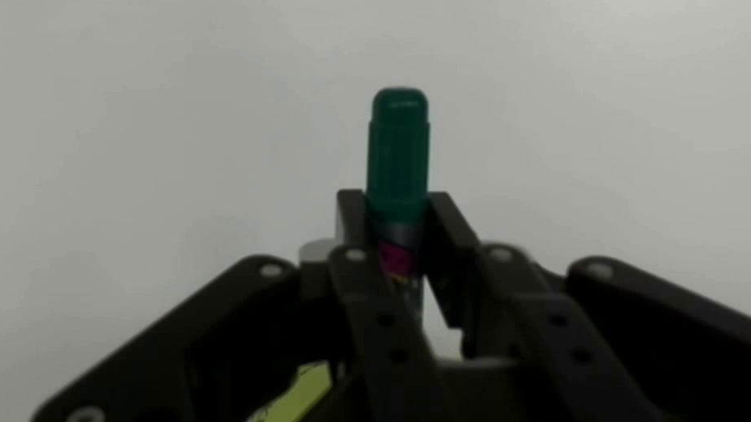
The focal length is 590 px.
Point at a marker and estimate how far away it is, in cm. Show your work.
Position in the image: (400, 128)
Endpoints: (368, 201), (427, 204)
Span in pixels = √((427 − 368)² + (204 − 201)²) = 59 px
Real span ≈ 1.6 cm
Distance = focal length × real span ÷ span in pixels = 590 × 1.6 ÷ 59 = 16.0 cm
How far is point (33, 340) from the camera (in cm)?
28.4
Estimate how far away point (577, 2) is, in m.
0.320
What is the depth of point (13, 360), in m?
0.283
